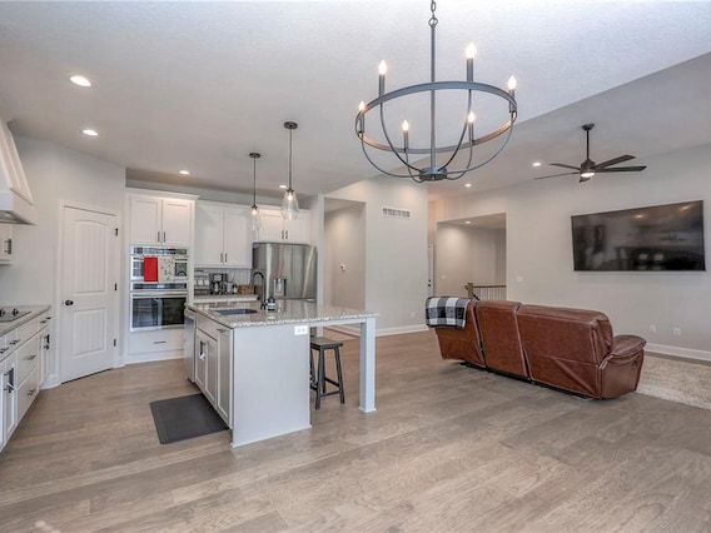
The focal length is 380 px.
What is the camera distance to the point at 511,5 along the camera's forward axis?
6.35 feet

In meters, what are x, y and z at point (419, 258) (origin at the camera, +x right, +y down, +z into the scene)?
(1.36, -0.17, 7.95)

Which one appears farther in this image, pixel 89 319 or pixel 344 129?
pixel 89 319

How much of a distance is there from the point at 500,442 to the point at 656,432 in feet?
4.27

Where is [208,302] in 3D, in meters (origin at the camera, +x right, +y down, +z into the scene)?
(-2.06, 0.50, 5.33)

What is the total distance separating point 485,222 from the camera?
9.59 metres

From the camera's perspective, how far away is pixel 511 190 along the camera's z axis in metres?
7.93

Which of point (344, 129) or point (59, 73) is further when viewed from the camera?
point (344, 129)

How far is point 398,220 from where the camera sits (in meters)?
7.67

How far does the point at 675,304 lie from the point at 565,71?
195 inches

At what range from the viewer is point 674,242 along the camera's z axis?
5558 millimetres

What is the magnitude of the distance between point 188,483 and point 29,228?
3520 millimetres

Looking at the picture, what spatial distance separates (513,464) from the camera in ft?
8.14

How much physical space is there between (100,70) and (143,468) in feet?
8.74

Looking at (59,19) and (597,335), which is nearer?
(59,19)

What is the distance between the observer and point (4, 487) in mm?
2213

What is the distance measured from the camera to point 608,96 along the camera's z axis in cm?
384

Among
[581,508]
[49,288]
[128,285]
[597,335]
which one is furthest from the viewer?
[128,285]

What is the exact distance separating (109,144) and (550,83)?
4300mm

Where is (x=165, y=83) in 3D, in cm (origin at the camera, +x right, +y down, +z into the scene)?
(-137, -133, 275)

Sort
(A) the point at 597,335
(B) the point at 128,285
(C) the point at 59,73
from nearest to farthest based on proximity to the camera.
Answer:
(C) the point at 59,73 < (A) the point at 597,335 < (B) the point at 128,285

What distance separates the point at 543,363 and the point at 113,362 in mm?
5166

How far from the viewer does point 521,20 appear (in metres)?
2.04
